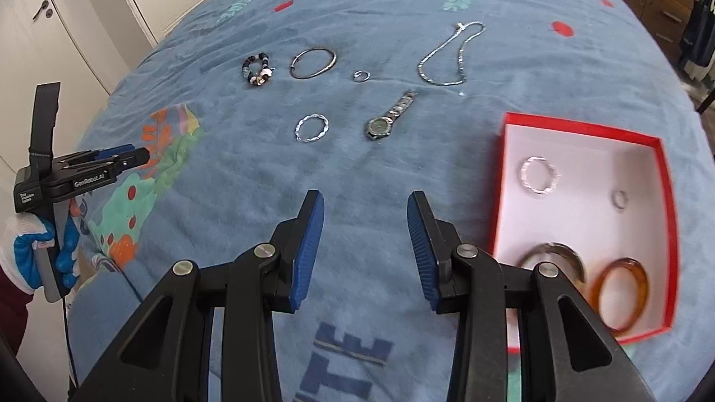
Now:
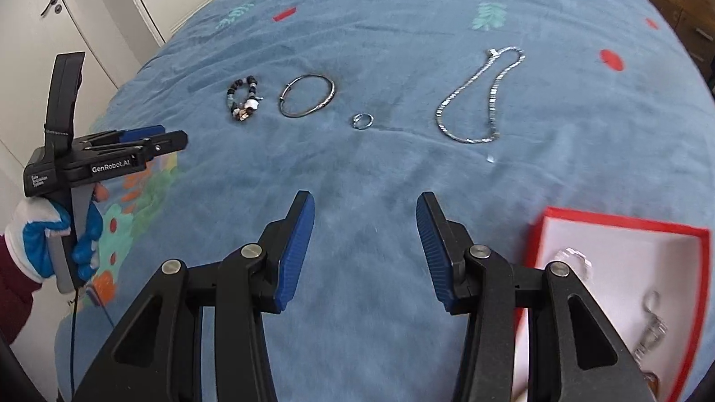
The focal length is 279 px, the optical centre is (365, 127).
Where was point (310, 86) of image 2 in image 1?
[315, 56]
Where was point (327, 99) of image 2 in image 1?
[331, 64]
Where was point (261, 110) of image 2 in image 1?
[274, 76]
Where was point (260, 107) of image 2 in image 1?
[273, 74]
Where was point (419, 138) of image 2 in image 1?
[406, 83]
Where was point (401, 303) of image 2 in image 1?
[407, 194]
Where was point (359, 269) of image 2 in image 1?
[371, 174]
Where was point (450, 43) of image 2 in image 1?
[425, 20]
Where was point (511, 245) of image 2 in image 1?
[483, 148]
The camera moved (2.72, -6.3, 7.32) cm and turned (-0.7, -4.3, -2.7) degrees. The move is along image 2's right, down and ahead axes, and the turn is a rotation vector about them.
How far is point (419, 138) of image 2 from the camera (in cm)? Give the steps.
Match in image 1: (406, 83)
Lens distortion: small
Without the rotation = (406, 83) rotated by (0.7, 4.3, 2.7) degrees = (430, 81)
Shift in y = 81 - 138 = -57 px
Pixels from centre = 81 - 127 = -46 px
Depth = (focal length × move down - pixels from centre × move ahead) / shift = (279 × (-6.3) - (-46) × 7.32) / (-57) = (-1757.7 - (-336.72)) / (-57) = -1420.98 / (-57) = 24.9 cm
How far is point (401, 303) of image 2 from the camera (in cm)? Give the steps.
Match in image 1: (407, 194)
Lens distortion: too large to triangulate
Depth ≈ 16.2 cm
